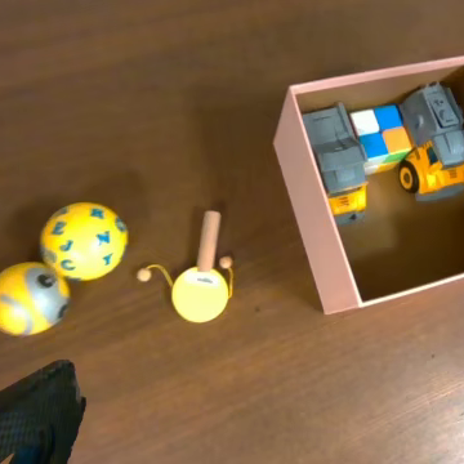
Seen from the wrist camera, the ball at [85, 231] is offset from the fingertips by 16 cm left.
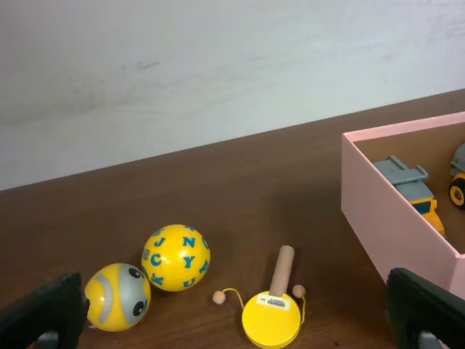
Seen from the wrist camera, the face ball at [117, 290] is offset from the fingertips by 10 cm left.
